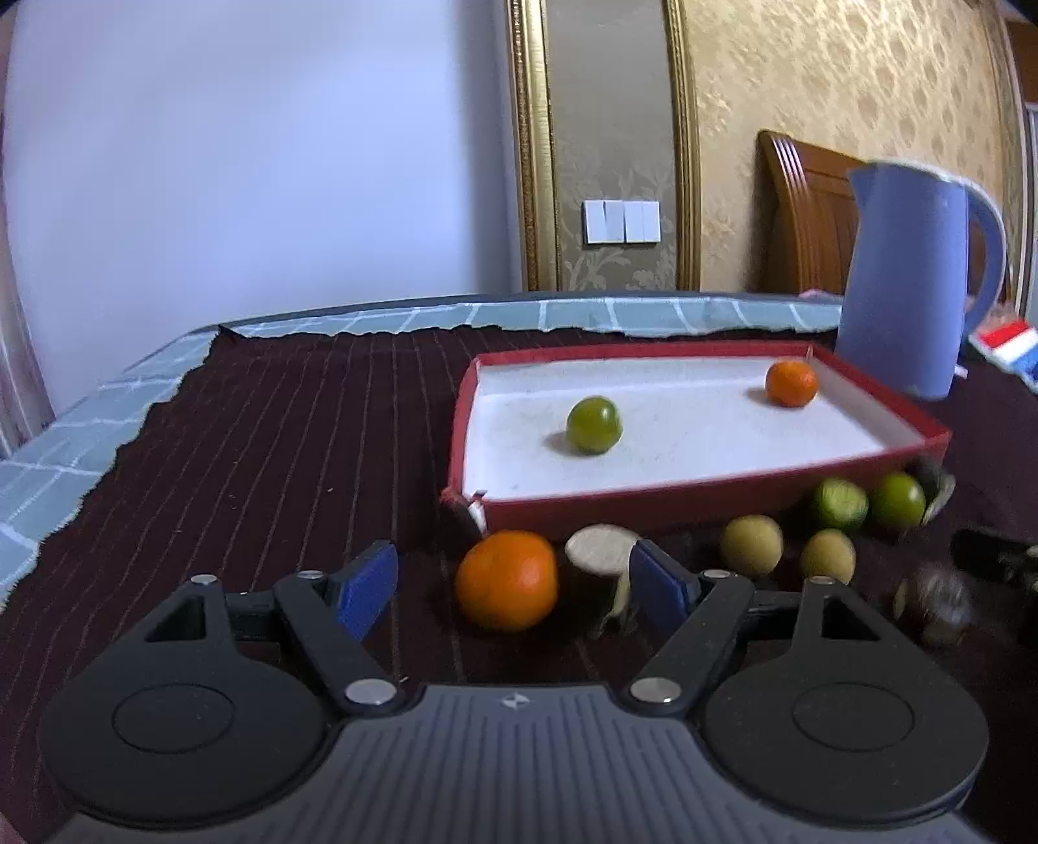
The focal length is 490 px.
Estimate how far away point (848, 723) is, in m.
0.04
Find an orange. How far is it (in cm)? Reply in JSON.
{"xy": [790, 384], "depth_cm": 33.4}
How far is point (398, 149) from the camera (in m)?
0.85
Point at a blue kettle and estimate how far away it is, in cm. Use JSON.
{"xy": [915, 280], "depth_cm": 32.6}
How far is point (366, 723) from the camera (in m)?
0.05
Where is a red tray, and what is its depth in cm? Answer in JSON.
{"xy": [708, 498], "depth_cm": 22.2}
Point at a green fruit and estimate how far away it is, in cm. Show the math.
Position in the image: (592, 424)
Opposite edges: (587, 397), (599, 455)
Apparent size = √((599 − 587)² + (455 − 397)²) = 59 px
Physical size ≈ 3.7 cm
Distance = focal length × physical size ÷ apparent size = 490 × 3.7 ÷ 59 = 30.7 cm
